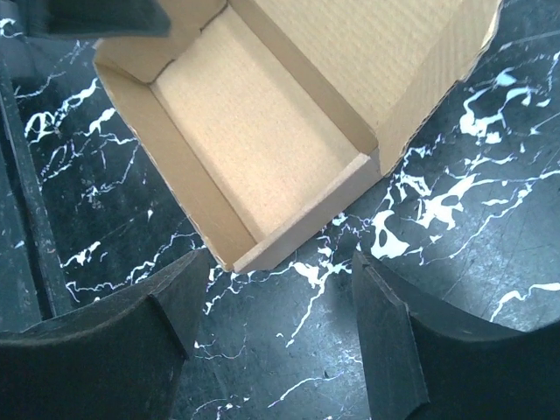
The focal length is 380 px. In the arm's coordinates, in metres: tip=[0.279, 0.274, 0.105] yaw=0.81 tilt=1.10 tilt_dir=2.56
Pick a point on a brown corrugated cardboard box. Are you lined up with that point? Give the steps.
Brown corrugated cardboard box: pixel (276, 101)
Spot straight below the gripper: (332, 268)
Gap right in the picture ~ -0.033 m
Gap up in the picture ~ 0.113 m
Picture right, in the arm's axes = (cos(yaw), sin(yaw)) = (cos(0.81), sin(0.81)) = (0.689, 0.724)
Picture up, in the arm's axes = (-sin(yaw), cos(yaw)) = (-0.724, 0.689)
Move = gap right * picture right + gap up * picture up = -0.033 * (0.689, 0.724) + 0.113 * (-0.724, 0.689) = (-0.105, 0.054) m
New position = tip + move = (0.279, 0.274) + (-0.105, 0.054) = (0.174, 0.328) m
Length of the move = sqrt((-0.105)**2 + 0.054**2) = 0.118 m
Lined up (within 0.02 m)? 0.118 >= 0.02, so no
